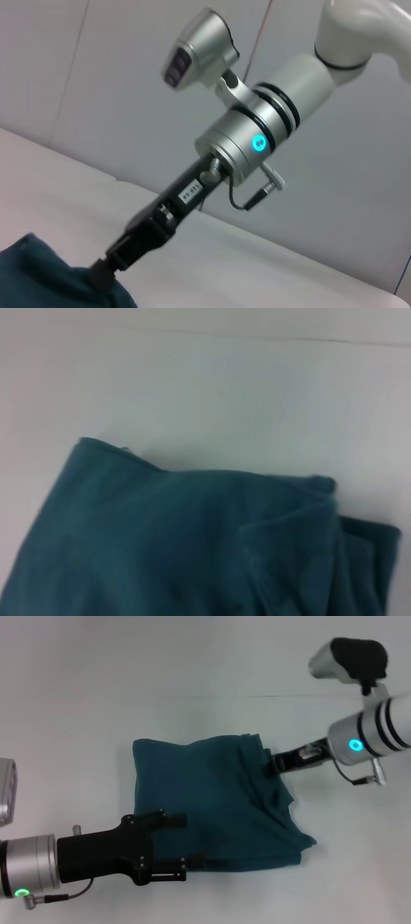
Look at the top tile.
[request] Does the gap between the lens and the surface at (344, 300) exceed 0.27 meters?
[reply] Yes.
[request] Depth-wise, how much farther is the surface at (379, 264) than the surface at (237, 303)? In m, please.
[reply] 0.267 meters.
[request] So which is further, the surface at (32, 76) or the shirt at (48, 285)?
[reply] The surface at (32, 76).
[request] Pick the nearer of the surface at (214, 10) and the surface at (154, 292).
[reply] The surface at (154, 292).
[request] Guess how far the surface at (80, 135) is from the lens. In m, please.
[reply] 0.955 meters.
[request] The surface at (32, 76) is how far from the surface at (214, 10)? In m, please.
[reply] 0.454 meters.
